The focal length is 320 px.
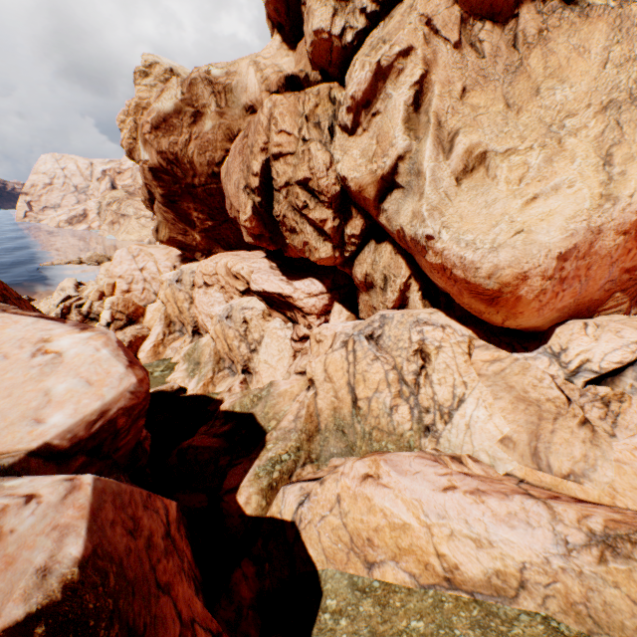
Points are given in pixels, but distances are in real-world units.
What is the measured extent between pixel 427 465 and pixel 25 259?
95072 mm

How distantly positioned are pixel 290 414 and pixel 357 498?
20.0 ft

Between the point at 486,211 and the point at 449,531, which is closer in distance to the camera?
the point at 449,531

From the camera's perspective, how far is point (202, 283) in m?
31.4

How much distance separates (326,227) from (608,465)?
13.6 m

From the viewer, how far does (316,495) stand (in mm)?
10734

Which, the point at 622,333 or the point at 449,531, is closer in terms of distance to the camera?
the point at 449,531

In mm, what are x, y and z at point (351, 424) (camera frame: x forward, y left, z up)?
(13641, -1428, -4540)

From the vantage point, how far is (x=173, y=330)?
35.0 meters

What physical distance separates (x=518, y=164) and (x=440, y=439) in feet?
33.9

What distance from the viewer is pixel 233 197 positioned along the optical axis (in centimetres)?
2109

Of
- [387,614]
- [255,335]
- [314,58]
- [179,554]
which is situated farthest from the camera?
[255,335]

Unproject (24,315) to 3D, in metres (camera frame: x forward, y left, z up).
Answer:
(10.28, 9.49, 0.11)

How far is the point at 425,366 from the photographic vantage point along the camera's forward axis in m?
12.9

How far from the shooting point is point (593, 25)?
541 inches

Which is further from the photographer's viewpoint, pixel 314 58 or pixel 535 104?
pixel 314 58

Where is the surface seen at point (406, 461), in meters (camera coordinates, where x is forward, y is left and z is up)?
(10.83, -2.99, -4.86)

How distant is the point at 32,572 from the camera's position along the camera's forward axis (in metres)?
4.38

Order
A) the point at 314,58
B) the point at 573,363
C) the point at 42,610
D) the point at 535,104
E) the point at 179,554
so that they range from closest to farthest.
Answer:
the point at 42,610 → the point at 179,554 → the point at 573,363 → the point at 535,104 → the point at 314,58

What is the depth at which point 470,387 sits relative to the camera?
40.5 feet

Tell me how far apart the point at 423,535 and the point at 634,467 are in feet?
20.6

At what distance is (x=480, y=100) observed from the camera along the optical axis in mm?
12898

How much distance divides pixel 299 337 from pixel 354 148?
12.9 m
